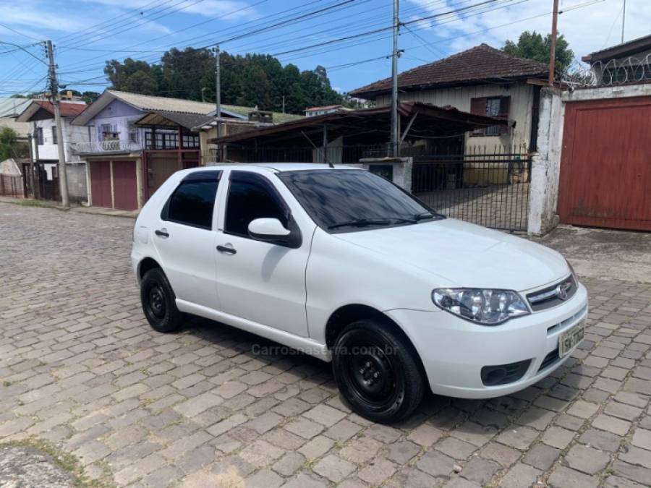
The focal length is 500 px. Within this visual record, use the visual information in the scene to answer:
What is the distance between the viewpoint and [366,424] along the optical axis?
331cm

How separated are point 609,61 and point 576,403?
527 inches

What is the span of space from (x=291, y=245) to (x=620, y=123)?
8.77 meters

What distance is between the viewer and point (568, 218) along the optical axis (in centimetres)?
1048

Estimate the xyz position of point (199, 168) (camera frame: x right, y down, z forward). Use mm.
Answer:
(-1234, -736, 4867)

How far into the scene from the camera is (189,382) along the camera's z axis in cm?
397

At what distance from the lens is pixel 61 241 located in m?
12.6

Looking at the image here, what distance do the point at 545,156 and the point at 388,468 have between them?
8596 millimetres

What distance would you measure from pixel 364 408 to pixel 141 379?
1899 mm

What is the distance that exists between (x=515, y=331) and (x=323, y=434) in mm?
1357

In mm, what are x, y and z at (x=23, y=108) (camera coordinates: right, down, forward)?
(-28540, -12852, 47031)

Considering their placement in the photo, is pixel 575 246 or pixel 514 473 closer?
pixel 514 473

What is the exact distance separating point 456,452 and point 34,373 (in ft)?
11.4

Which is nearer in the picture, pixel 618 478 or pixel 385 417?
pixel 618 478

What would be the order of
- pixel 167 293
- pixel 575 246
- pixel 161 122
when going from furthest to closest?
pixel 161 122 > pixel 575 246 > pixel 167 293

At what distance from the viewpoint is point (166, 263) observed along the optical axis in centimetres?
485

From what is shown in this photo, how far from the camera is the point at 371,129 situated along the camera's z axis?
1611 cm

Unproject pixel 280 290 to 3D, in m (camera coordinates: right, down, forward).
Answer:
(-0.34, 0.35, 3.70)

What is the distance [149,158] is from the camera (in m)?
21.8

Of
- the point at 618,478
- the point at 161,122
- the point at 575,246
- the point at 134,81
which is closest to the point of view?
the point at 618,478

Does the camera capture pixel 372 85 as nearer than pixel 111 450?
No

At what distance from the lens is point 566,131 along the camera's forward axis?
10211 millimetres

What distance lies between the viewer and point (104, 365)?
4.34m
